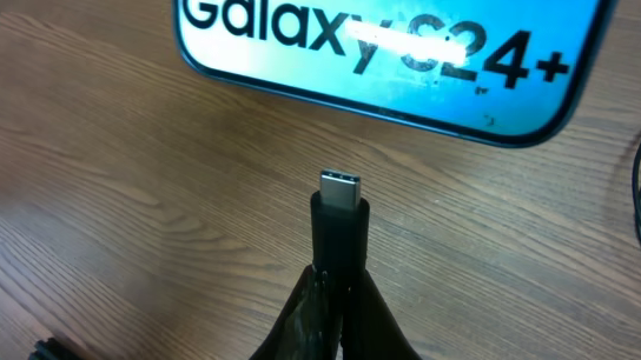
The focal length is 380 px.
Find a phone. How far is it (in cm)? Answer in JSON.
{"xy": [429, 32], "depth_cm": 5.8}
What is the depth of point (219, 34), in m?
0.068
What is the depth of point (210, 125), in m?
0.486
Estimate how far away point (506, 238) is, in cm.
37.2
